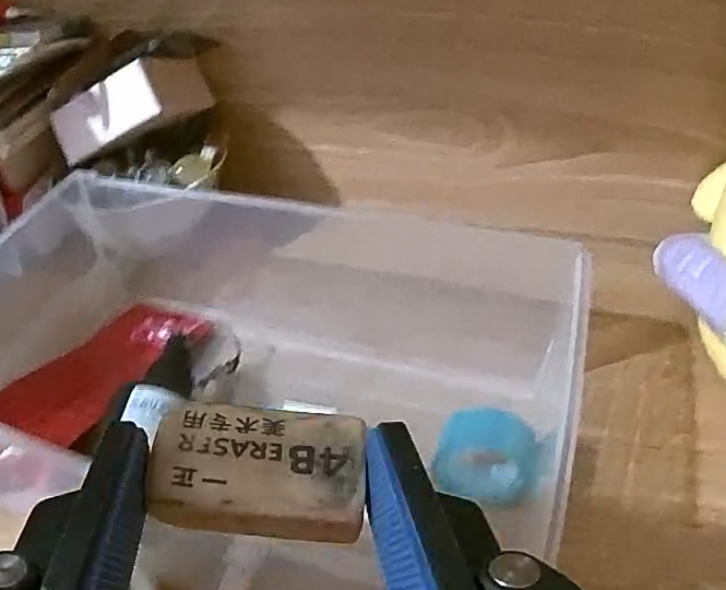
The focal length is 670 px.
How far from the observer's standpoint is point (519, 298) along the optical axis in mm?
289

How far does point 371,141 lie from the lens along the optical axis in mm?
400

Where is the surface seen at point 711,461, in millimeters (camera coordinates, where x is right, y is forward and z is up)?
(159, 269, -74)

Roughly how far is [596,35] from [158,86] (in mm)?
239

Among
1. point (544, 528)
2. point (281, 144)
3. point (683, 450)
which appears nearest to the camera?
point (544, 528)

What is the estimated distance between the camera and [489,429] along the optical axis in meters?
0.245

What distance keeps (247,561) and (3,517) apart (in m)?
0.134

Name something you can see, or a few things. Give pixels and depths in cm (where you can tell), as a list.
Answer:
- beige eraser (260, 476): 11.6 cm
- clear plastic bin (341, 220)

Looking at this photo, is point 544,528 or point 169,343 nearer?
point 544,528

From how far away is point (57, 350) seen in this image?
1.043 feet

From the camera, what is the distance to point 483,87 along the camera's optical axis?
0.364m

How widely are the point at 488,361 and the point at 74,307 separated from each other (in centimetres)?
21.1

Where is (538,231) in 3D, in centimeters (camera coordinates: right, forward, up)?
(10.9, 40.7, 3.8)

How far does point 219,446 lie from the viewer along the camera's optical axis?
117 millimetres

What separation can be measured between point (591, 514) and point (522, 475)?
4.1 cm

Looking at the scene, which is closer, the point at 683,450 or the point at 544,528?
the point at 544,528

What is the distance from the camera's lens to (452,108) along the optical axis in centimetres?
37.6

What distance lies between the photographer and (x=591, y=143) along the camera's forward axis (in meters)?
0.367
